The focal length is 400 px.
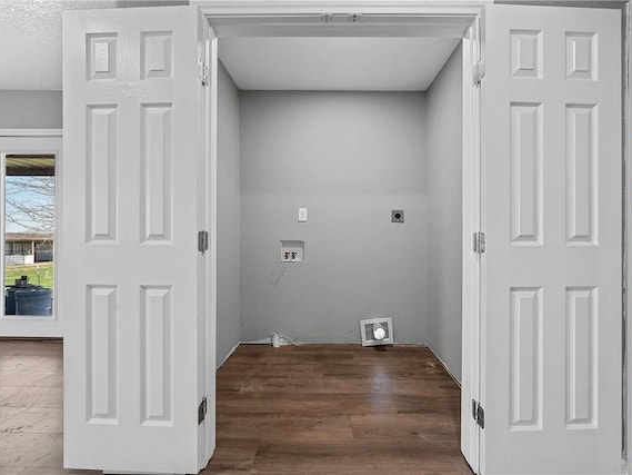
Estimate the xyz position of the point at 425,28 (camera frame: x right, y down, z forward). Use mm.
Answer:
(510, -967, 1859)

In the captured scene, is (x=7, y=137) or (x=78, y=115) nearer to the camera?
(x=78, y=115)

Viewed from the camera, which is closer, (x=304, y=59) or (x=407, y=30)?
(x=407, y=30)

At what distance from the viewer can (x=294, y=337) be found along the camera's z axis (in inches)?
161

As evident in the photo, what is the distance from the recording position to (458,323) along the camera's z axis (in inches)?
123

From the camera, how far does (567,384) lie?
1725 mm

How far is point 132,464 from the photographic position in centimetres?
179

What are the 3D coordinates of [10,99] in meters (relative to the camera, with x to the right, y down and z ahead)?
(-3.15, -1.42, 4.26)

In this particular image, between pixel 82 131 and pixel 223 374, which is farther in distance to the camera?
pixel 223 374

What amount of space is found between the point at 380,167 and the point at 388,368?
1937mm

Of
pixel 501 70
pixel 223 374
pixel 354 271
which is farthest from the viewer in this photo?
pixel 354 271

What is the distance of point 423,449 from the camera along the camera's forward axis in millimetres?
2039

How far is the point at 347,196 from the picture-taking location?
4079 mm

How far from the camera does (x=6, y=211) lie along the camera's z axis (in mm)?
4295

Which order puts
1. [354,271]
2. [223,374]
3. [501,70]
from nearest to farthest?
1. [501,70]
2. [223,374]
3. [354,271]

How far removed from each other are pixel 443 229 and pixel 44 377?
3.41m

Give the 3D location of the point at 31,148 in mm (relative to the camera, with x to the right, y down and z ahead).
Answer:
(-2948, -922, 4276)

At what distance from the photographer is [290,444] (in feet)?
6.95

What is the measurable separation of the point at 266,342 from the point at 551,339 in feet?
9.48

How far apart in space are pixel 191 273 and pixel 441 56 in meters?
2.72

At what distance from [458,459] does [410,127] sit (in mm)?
3056

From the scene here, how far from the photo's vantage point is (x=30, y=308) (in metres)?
4.34

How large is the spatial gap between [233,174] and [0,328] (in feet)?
9.79
